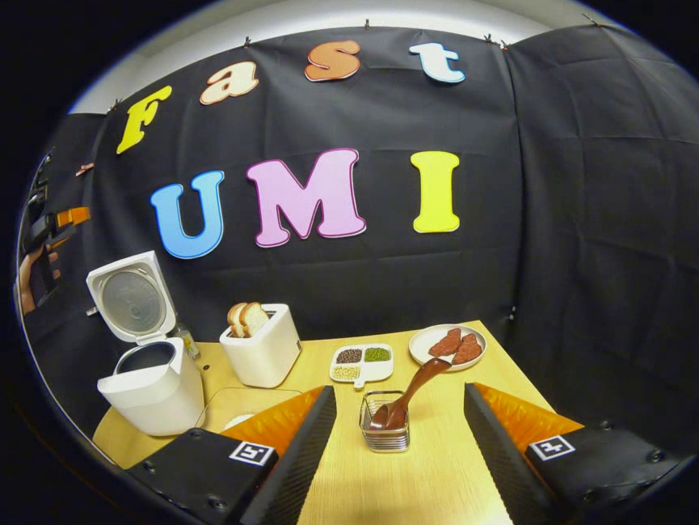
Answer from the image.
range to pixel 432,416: 391 millimeters
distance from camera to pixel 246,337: 555 millimeters
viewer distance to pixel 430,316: 865 millimeters
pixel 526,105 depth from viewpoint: 646 millimeters
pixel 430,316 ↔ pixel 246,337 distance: 613 millimeters
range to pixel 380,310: 858 millimeters
